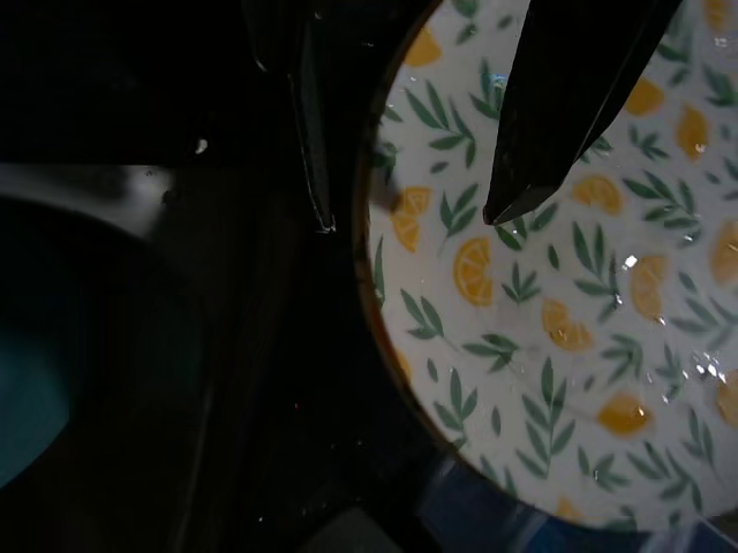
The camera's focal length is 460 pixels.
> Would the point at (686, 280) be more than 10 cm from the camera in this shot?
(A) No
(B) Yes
B
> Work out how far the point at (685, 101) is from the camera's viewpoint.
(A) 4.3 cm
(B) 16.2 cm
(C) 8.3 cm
B
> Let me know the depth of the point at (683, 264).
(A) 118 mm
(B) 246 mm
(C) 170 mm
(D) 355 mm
C
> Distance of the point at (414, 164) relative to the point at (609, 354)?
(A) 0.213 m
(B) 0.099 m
B
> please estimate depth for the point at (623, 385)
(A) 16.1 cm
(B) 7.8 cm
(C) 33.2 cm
A
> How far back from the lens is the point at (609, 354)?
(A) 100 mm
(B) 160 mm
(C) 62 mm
B
